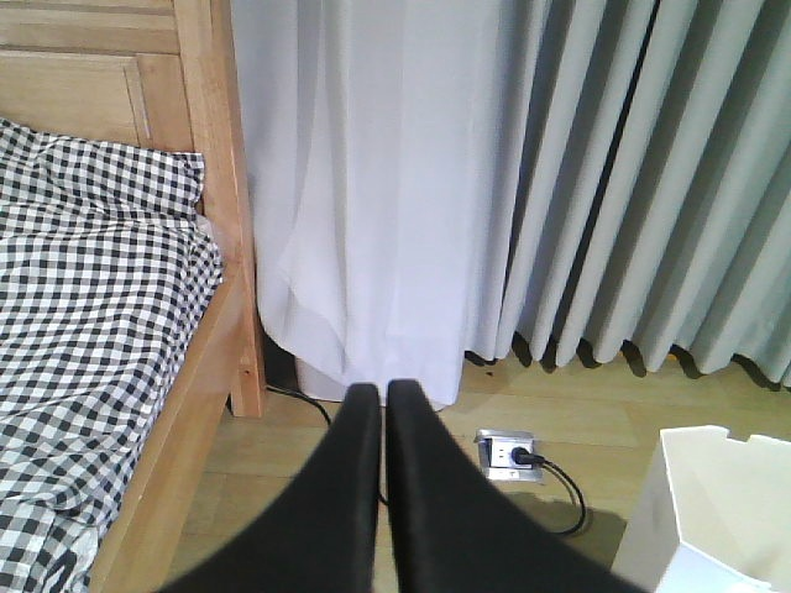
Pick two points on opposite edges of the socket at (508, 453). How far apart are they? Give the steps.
Physical span: about 9.6 cm
Opposite edges: (507, 480), (509, 432)
Apparent span = sqrt((509 - 507)^2 + (480 - 432)^2) = 48 px
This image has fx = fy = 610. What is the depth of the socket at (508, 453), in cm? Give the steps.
Depth = focal length * physical span / apparent span = 610 * 9.6 / 48 = 122.0 cm
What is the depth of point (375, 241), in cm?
110.7
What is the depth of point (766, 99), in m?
1.081
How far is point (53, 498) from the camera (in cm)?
52.3
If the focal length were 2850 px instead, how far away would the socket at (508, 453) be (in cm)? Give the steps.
Depth = focal length * physical span / apparent span = 2850 * 9.6 / 48 = 570.0 cm
